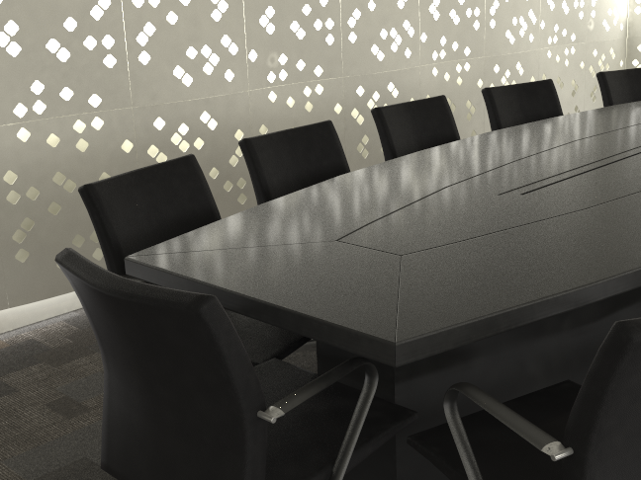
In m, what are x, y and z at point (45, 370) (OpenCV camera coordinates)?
(-0.90, 0.43, 2.90)

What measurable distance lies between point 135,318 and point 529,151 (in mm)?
1710

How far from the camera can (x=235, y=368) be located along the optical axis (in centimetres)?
133

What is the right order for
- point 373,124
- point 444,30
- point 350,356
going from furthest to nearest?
point 444,30 → point 373,124 → point 350,356

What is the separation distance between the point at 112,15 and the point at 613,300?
6.99 feet

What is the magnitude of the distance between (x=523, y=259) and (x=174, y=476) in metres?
0.76

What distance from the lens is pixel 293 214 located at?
210cm

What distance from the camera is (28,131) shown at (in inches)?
125

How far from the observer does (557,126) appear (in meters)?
3.18

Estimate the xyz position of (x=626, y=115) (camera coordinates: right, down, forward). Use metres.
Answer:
(1.19, -0.49, 3.38)

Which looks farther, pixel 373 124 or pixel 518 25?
pixel 518 25

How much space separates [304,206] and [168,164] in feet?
1.32

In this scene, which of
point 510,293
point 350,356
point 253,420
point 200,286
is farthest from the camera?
point 350,356

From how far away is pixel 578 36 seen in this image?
18.8 feet

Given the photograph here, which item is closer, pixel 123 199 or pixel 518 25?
pixel 123 199

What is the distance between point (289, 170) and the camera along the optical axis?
272 centimetres

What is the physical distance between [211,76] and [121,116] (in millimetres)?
445

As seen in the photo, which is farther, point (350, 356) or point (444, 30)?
point (444, 30)

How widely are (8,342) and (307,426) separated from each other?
1.86 metres

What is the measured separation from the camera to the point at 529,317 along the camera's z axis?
148cm

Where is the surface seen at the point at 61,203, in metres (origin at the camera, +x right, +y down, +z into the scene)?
(-0.95, -0.13, 3.26)

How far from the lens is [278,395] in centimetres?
177

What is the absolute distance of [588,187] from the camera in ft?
7.39
